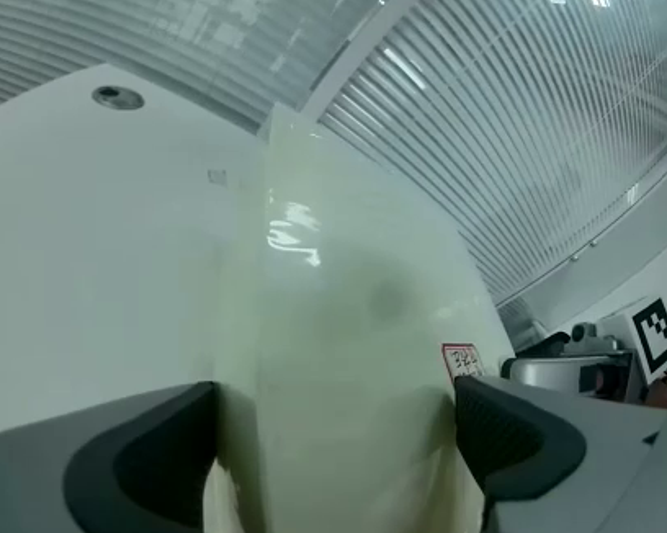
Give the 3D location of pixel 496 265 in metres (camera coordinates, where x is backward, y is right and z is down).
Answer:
(-0.757, 0.561, -0.002)

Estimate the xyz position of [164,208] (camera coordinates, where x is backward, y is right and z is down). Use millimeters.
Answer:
(-178, -140, -48)

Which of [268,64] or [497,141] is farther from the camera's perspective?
[497,141]

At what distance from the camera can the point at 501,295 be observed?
2.980ft

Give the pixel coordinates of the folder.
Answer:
(344, 340)

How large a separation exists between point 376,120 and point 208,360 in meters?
0.445

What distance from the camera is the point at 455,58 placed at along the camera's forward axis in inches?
12.36

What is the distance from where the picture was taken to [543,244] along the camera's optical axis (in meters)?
0.694

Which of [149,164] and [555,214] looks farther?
[555,214]

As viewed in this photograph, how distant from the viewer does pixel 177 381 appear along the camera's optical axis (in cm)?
12.1

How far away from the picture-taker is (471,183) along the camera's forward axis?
0.512 m

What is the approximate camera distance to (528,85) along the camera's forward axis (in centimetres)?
33.5

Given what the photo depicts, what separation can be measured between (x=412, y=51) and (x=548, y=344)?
52.54 inches

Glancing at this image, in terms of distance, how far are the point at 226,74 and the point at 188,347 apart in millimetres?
404

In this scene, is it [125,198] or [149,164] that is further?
[149,164]

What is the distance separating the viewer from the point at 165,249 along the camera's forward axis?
162 mm

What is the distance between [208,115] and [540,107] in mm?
623

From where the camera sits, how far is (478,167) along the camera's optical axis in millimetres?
479
